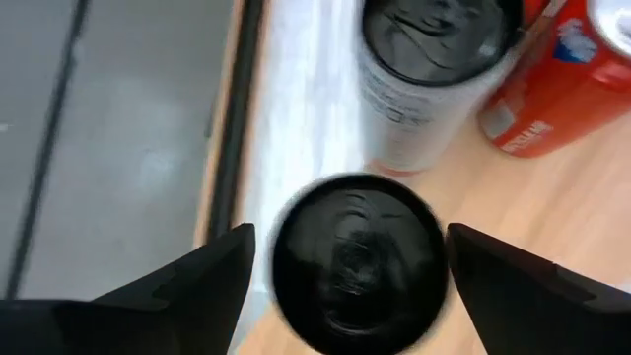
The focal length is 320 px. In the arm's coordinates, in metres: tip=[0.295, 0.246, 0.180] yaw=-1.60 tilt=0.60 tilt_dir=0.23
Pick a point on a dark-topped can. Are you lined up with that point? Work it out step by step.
Dark-topped can: at (357, 258)
Where the gripper would land if lowered vertically: (347, 236)
Error right in the picture ≈ 0.004 m
Error up in the picture ≈ -0.007 m
Picture right, in the arm's axes = (cos(yaw), sin(yaw)) = (cos(-1.60), sin(-1.60)) = (-0.029, -1.000)
Picture up, in the arm's axes = (-sin(yaw), cos(yaw)) = (1.000, -0.029)
Move = error right × picture right + error up × picture up = 0.004 × (-0.029, -1.000) + (-0.007) × (1.000, -0.029) = (-0.007, -0.004) m
New position = tip + move = (0.295, 0.246) + (-0.007, -0.004) = (0.288, 0.242) m
Length of the move = √((-0.007)² + (-0.004)²) = 0.008 m
Lined up (within 0.02 m)? 0.008 < 0.02, so yes
